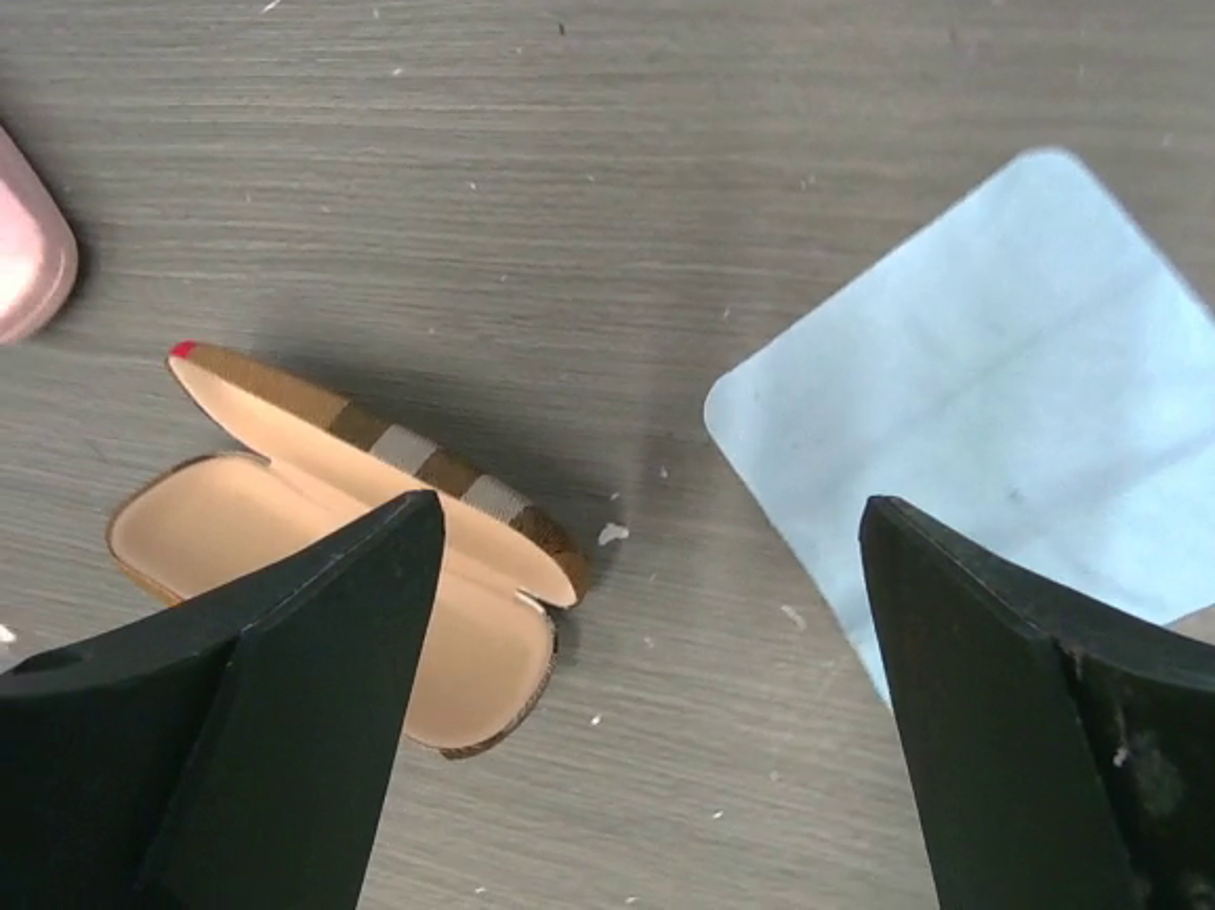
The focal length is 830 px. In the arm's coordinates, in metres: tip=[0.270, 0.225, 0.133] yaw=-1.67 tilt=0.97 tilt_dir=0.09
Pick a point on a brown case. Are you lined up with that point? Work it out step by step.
Brown case: at (217, 520)
Spot straight below the gripper: (751, 495)
Gap right in the image ≈ -0.183 m
Gap up in the image ≈ -0.009 m
Image right, in the arm's axes = (cos(yaw), sin(yaw)) = (cos(-1.67), sin(-1.67)) = (-0.099, -0.995)
Image up, in the arm's axes = (-sin(yaw), cos(yaw)) = (0.995, -0.099)
Move = gap right · image right + gap up · image up = -0.183 · (-0.099, -0.995) + (-0.009) · (0.995, -0.099) = (0.009, 0.183) m
Goal = tip + move = (0.270, 0.225) + (0.009, 0.183) = (0.279, 0.408) m
Distance to move = √(0.009² + 0.183²) = 0.183 m
Lined up (within 0.02 m)? 0.183 ≥ 0.02, so no
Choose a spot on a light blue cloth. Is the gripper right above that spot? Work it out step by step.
Light blue cloth: at (1020, 375)
Spot straight below the gripper: (751, 495)
Gap right in the image ≈ 0.080 m
Gap up in the image ≈ 0.036 m
Image right, in the arm's axes = (cos(yaw), sin(yaw)) = (cos(-1.67), sin(-1.67)) = (-0.099, -0.995)
Image up, in the arm's axes = (-sin(yaw), cos(yaw)) = (0.995, -0.099)
Move = gap right · image right + gap up · image up = 0.080 · (-0.099, -0.995) + 0.036 · (0.995, -0.099) = (0.028, -0.083) m
Goal = tip + move = (0.270, 0.225) + (0.028, -0.083) = (0.298, 0.142) m
Distance to move = √(0.028² + (-0.083)²) = 0.088 m
Lined up (within 0.02 m)? 0.088 ≥ 0.02, so no
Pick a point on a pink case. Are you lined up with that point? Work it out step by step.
Pink case: at (38, 257)
Spot straight below the gripper: (751, 495)
Gap right in the image ≈ -0.270 m
Gap up in the image ≈ 0.090 m
Image right, in the arm's axes = (cos(yaw), sin(yaw)) = (cos(-1.67), sin(-1.67)) = (-0.099, -0.995)
Image up, in the arm's axes = (-sin(yaw), cos(yaw)) = (0.995, -0.099)
Move = gap right · image right + gap up · image up = -0.270 · (-0.099, -0.995) + 0.090 · (0.995, -0.099) = (0.116, 0.260) m
Goal = tip + move = (0.270, 0.225) + (0.116, 0.260) = (0.386, 0.485) m
Distance to move = √(0.116² + 0.260²) = 0.285 m
Lined up (within 0.02 m)? 0.285 ≥ 0.02, so no
